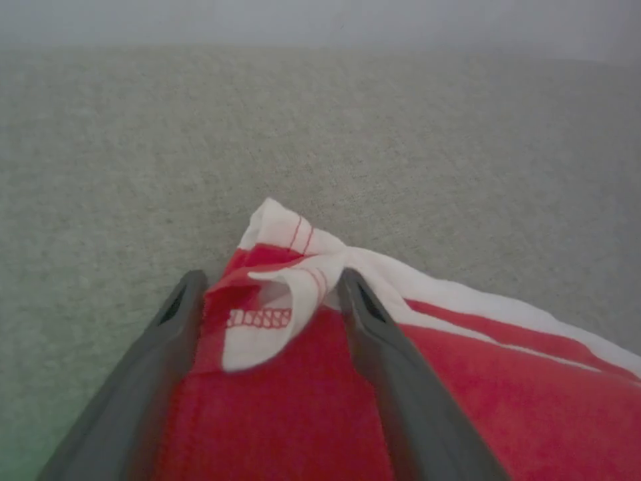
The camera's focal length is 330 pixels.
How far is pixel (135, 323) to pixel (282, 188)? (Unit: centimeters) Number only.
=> 7.5
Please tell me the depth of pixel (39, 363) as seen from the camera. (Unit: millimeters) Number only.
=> 81
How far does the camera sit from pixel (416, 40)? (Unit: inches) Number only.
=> 13.7
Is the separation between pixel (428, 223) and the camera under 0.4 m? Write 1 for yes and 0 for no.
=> 1
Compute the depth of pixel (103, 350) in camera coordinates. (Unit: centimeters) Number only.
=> 8.8
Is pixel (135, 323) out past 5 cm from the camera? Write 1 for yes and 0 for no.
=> 1
